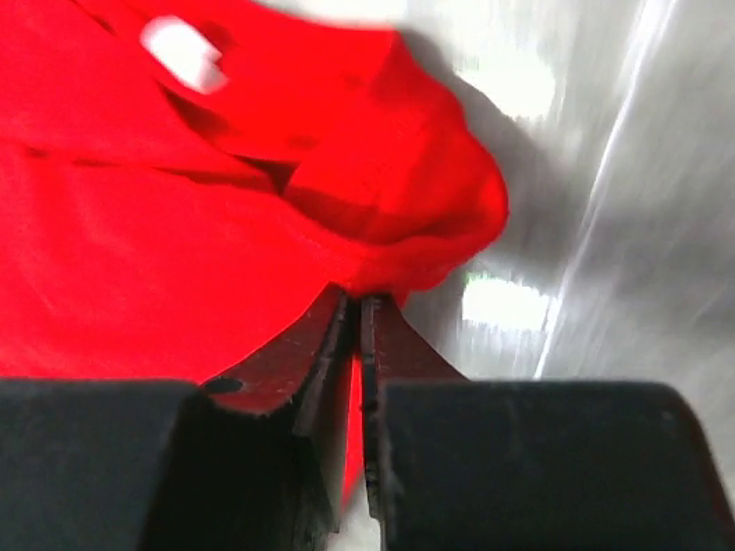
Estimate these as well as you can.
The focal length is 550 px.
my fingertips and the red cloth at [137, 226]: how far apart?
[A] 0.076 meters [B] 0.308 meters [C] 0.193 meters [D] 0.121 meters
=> [D] 0.121 meters
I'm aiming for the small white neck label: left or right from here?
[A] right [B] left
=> [B] left
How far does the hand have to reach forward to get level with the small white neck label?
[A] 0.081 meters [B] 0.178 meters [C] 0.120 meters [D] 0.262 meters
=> [A] 0.081 meters
